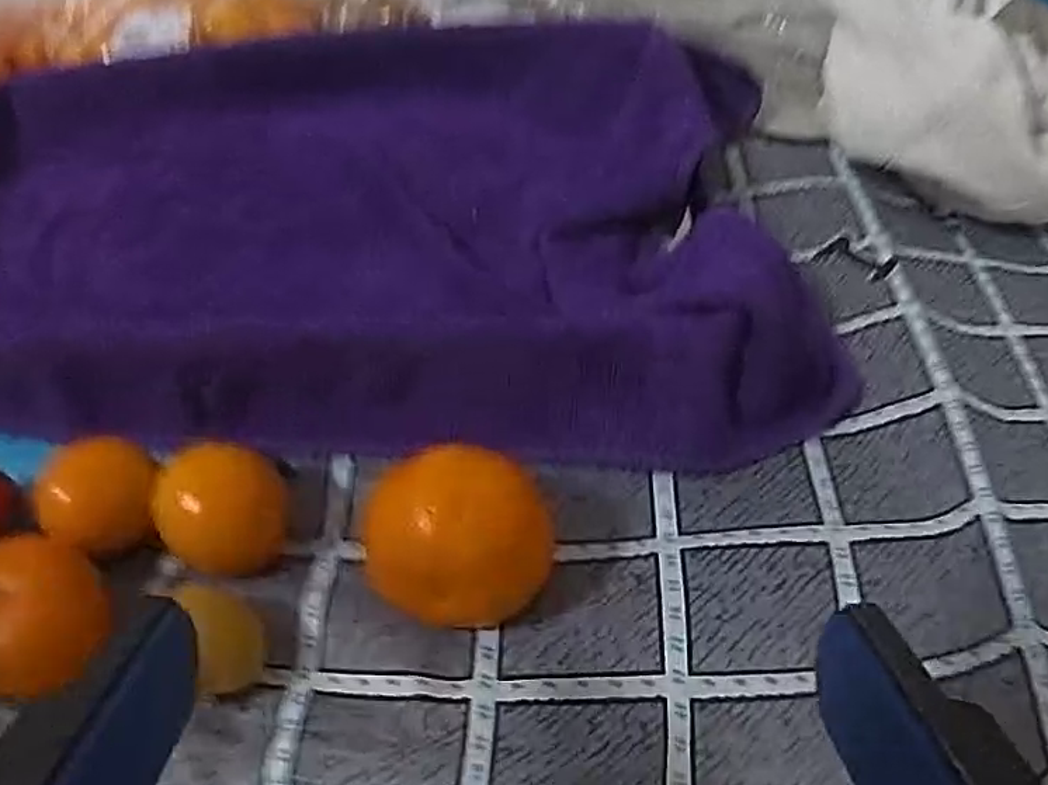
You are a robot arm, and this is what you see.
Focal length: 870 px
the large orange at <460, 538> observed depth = 18 centimetres.
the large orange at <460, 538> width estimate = 4 centimetres.
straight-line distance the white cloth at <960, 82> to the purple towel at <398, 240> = 21 centimetres.
